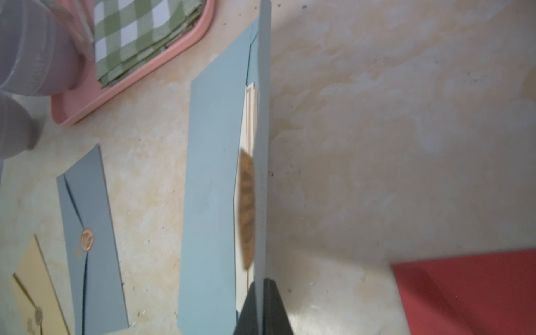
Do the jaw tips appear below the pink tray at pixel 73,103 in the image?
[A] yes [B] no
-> A
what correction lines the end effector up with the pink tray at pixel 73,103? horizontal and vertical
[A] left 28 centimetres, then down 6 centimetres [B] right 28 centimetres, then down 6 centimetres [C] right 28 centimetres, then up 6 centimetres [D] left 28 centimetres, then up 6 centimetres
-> D
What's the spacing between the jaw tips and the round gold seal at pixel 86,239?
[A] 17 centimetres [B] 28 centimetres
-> B
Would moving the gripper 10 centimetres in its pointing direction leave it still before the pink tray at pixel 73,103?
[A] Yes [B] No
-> A
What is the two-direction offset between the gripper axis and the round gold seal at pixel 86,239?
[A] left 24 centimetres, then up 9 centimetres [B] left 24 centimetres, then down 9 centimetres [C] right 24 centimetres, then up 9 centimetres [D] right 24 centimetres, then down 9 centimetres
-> B
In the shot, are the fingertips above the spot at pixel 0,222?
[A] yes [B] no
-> B
